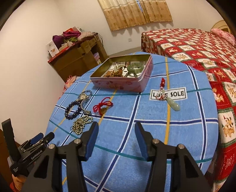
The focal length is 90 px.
The estimated distance from the pink tin at x=122, y=85 to the point at x=91, y=27 is 2.21 m.
The camera sees the pink tin at x=122, y=85 at a depth of 0.26 m.
The camera is separated from the wristwatch at x=84, y=98 by 0.31 m.
